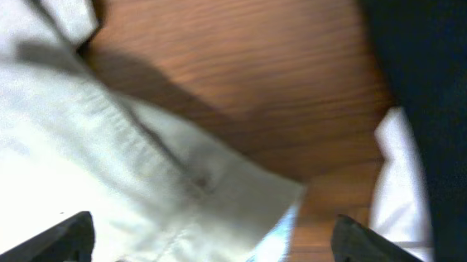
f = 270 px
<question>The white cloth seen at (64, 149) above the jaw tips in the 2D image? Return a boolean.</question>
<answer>True.</answer>
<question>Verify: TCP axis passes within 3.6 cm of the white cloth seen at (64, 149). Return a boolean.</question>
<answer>False</answer>
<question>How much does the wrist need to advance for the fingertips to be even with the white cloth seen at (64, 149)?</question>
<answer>Something like 63 mm.</answer>
